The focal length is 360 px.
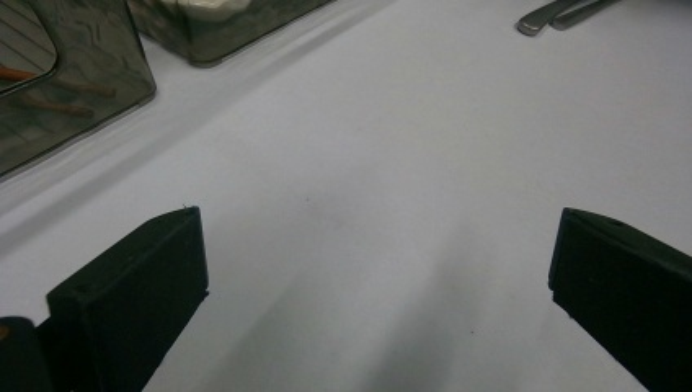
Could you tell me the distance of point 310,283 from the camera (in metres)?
0.131

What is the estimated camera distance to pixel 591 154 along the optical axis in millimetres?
194

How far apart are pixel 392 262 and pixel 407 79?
0.124 metres

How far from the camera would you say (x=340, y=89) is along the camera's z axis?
0.201 m

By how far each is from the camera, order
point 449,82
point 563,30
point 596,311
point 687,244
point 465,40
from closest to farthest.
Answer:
1. point 596,311
2. point 687,244
3. point 449,82
4. point 465,40
5. point 563,30

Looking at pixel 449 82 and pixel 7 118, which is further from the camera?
pixel 449 82

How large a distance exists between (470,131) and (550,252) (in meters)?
0.075

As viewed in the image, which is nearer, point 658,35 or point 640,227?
point 640,227

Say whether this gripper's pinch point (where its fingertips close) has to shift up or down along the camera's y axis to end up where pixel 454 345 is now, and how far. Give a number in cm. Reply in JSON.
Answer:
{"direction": "down", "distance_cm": 4.5}

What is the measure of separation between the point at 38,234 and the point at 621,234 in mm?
178

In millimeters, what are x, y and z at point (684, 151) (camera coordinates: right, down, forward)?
(198, -26, 206)

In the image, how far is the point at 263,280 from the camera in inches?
5.09

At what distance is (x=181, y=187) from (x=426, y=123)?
126 millimetres

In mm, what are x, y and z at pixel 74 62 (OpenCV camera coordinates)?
(-106, -52, 137)

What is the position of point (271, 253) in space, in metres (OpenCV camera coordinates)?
(-0.029, 0.022, 0.136)

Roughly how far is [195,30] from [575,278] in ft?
0.633

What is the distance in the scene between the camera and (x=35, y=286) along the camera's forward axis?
11.8 cm

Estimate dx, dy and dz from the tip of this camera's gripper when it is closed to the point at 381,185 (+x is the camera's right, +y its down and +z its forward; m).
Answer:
(0.006, -0.012, 0.049)

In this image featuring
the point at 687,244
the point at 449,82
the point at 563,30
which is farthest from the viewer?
the point at 563,30

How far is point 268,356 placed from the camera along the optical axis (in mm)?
114

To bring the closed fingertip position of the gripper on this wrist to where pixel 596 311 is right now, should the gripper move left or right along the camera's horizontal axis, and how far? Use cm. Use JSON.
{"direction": "right", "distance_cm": 4.3}

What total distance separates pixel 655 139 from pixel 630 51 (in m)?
0.107

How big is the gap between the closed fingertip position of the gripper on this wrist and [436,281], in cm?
4.3

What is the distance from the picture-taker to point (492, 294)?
0.137 metres

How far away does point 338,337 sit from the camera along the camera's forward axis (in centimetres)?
12.1

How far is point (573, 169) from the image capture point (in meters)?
0.186

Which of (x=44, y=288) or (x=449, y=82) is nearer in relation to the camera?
(x=44, y=288)
